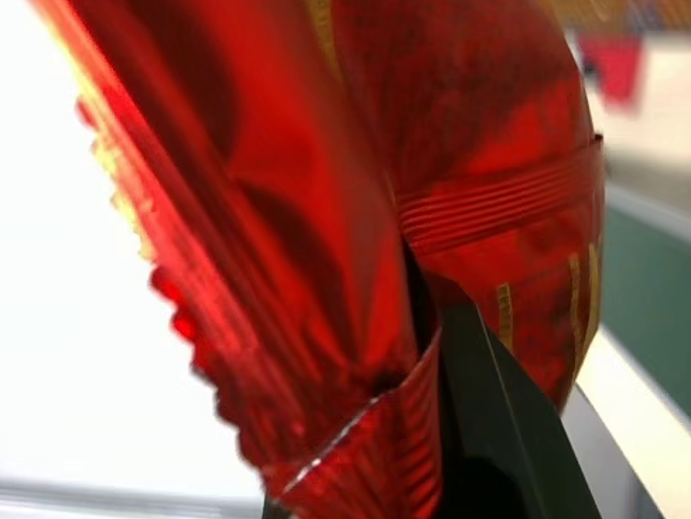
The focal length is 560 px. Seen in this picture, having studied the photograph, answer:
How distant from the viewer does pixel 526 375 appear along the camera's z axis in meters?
0.074

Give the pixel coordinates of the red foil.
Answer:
(355, 177)

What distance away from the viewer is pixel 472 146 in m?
0.107

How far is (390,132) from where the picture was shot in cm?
9.9

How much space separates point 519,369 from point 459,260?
0.033 metres

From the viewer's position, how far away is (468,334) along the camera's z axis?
0.077 meters

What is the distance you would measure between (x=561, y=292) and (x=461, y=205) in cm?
3.1

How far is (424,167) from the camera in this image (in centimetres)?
10.3

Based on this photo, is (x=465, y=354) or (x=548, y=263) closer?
(x=465, y=354)

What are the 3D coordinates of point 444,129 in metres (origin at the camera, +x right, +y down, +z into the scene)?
(0.018, -0.024, 0.104)

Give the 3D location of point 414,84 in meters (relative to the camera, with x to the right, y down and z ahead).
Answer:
(0.012, -0.031, 0.099)

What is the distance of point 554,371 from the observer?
4.67 inches

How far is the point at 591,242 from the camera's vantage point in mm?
123

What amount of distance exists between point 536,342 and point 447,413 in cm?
5.5

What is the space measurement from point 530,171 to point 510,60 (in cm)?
2.2

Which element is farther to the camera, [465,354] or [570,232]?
[570,232]

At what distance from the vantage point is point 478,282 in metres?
0.107
